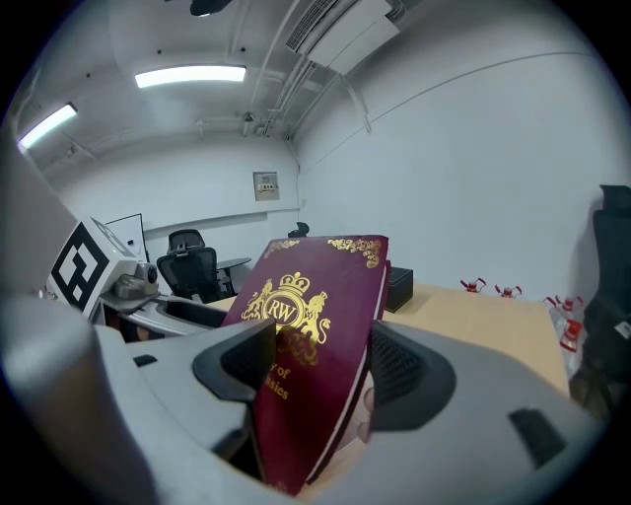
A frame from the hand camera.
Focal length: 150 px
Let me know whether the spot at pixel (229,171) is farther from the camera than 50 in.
yep
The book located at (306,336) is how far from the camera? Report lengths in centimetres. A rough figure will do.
~9 cm
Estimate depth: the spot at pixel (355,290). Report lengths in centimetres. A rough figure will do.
~9 cm
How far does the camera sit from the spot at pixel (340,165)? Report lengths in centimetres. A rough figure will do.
~184 cm
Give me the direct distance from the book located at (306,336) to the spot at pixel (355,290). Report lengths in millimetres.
~45 mm
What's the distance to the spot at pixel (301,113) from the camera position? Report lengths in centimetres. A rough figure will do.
~218 cm
